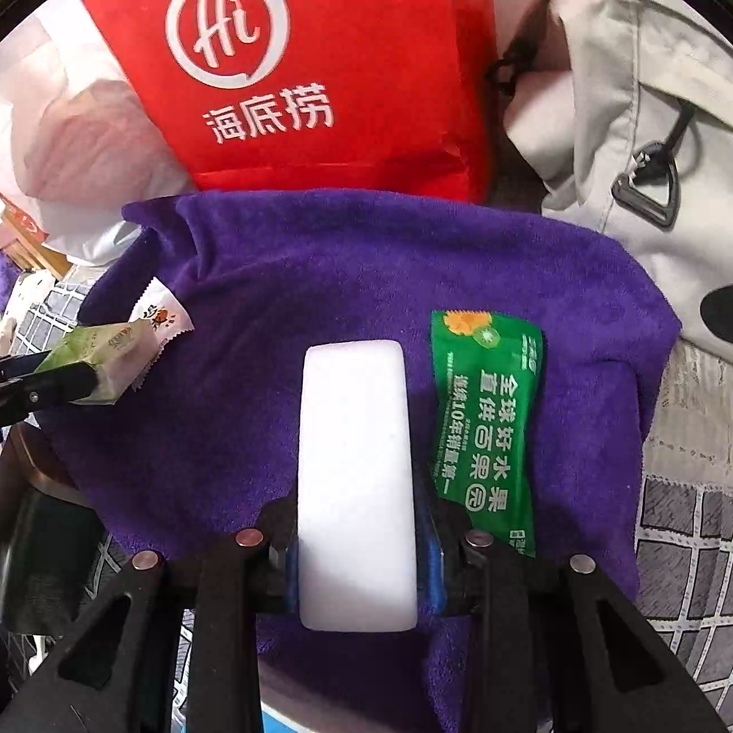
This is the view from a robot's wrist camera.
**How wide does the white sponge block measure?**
0.031 m

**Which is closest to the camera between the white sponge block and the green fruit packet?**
the white sponge block

